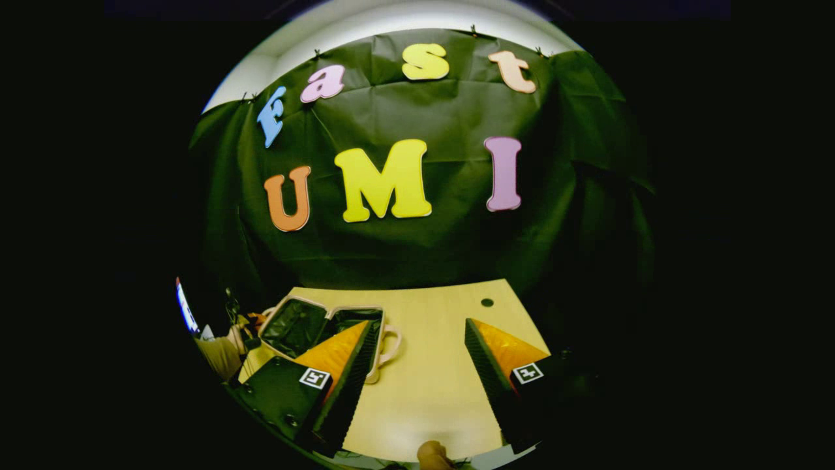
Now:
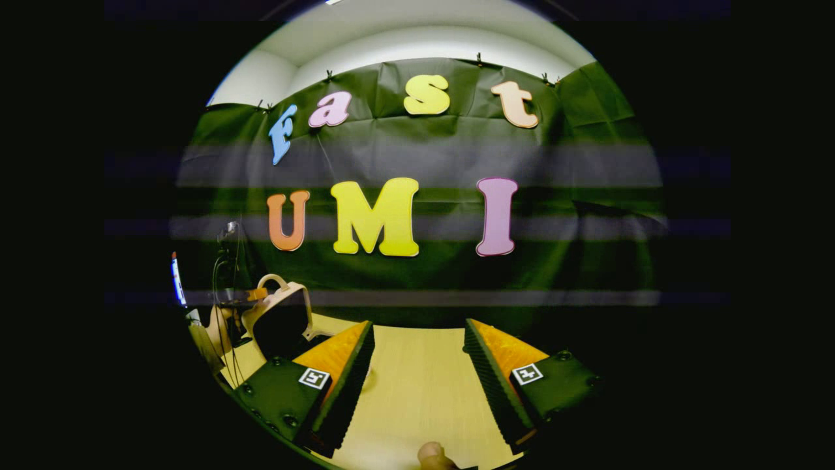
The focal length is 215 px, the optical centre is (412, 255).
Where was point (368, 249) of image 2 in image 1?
[380, 214]
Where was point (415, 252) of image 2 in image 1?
[428, 211]
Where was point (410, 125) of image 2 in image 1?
[411, 90]
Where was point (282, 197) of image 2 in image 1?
[280, 177]
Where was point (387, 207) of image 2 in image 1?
[396, 170]
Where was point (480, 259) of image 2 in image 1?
[490, 214]
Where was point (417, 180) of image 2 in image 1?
[425, 141]
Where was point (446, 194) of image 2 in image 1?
[454, 154]
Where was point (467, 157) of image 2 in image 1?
[471, 118]
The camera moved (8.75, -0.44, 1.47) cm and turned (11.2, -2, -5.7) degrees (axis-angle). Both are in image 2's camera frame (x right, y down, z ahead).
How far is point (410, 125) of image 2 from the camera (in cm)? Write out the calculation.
Same point in image 1: (411, 90)
Lens distortion: too large to triangulate
Depth by eye ≈ 69.4 cm
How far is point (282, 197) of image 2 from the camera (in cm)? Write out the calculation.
Same point in image 1: (280, 177)
Lens distortion: too large to triangulate
Depth by eye ≈ 87.8 cm
